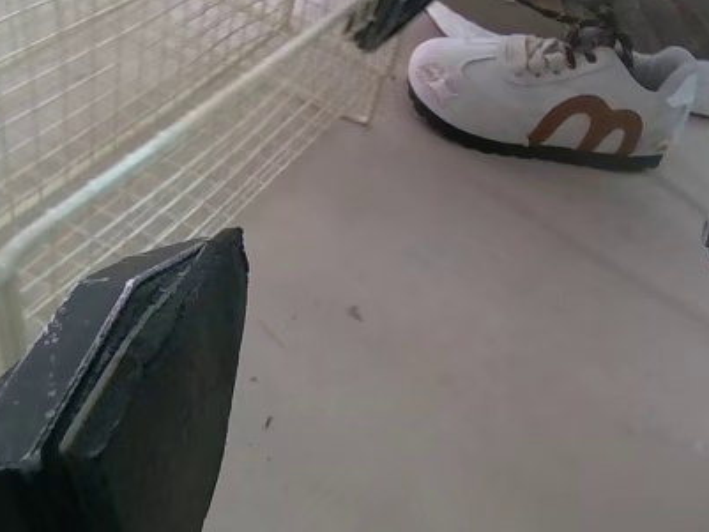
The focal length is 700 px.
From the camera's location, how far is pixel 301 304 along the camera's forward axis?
30.2cm

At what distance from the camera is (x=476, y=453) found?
265 mm

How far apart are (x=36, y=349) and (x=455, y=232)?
11.38 inches

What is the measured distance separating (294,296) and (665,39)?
0.286 metres

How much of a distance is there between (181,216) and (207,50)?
0.136 metres

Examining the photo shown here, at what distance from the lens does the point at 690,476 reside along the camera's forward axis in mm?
268

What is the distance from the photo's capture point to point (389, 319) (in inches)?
11.93

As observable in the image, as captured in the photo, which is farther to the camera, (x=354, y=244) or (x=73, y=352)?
(x=354, y=244)

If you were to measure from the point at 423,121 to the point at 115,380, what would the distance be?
0.360m

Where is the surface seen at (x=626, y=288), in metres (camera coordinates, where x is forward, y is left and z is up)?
(0.333, -0.133, -0.011)

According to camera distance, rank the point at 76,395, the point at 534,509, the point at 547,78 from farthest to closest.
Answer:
1. the point at 547,78
2. the point at 534,509
3. the point at 76,395

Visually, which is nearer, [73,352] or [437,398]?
[73,352]

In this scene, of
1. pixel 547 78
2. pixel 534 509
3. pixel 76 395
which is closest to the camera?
pixel 76 395

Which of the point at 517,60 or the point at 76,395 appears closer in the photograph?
the point at 76,395

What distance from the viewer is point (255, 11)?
0.430 m

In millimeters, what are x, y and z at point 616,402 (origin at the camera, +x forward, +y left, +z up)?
(288, -109, -56)

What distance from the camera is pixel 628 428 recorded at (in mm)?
280

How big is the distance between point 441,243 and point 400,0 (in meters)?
0.115

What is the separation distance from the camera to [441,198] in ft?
1.183

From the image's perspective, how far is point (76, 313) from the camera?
0.237 feet

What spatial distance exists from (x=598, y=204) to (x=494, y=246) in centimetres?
7.8

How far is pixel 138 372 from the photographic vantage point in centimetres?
6.7

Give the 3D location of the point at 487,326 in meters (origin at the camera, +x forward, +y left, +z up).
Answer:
(0.307, -0.059, -0.026)
